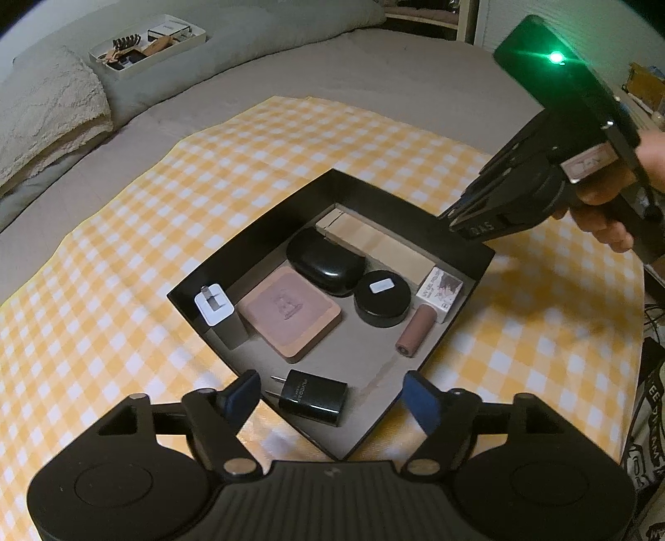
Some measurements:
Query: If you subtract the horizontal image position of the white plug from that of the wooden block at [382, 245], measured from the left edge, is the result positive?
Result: Yes
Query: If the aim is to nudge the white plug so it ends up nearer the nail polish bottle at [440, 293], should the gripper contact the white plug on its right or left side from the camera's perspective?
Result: Left
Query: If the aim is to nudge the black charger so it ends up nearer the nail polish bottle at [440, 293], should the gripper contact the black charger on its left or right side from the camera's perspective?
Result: Left
